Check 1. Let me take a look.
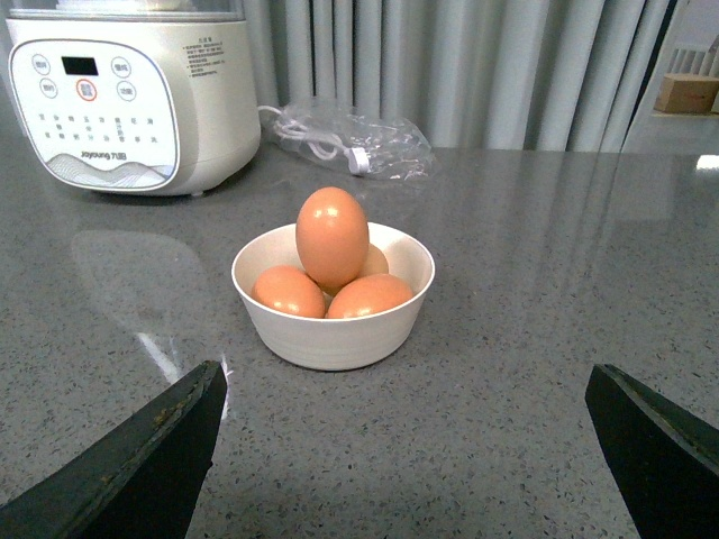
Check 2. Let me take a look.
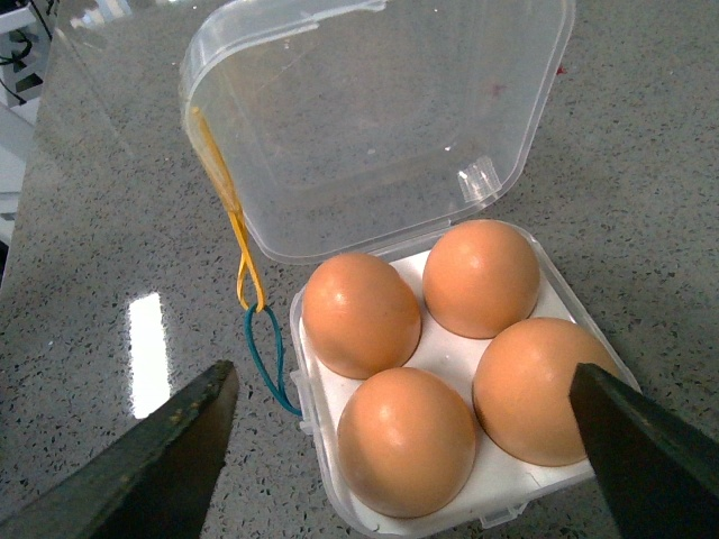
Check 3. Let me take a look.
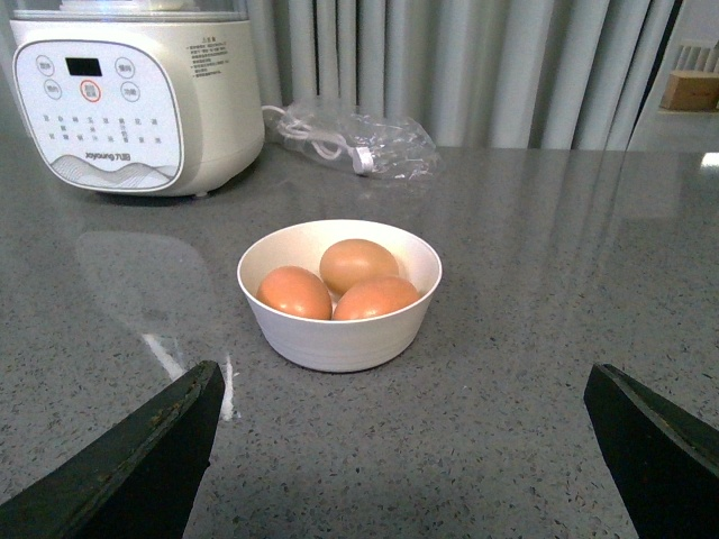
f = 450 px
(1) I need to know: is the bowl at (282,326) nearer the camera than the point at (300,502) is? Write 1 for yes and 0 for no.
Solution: 0
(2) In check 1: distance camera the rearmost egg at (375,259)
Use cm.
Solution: 28.7
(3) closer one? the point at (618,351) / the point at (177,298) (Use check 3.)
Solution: point at (618,351)
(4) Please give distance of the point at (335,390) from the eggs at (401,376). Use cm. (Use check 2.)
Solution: 3.7
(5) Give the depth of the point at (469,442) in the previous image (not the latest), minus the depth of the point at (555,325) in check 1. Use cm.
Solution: -17.2
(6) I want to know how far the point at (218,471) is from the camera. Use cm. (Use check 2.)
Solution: 9.2
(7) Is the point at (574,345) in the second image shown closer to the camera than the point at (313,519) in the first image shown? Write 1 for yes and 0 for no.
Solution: 1
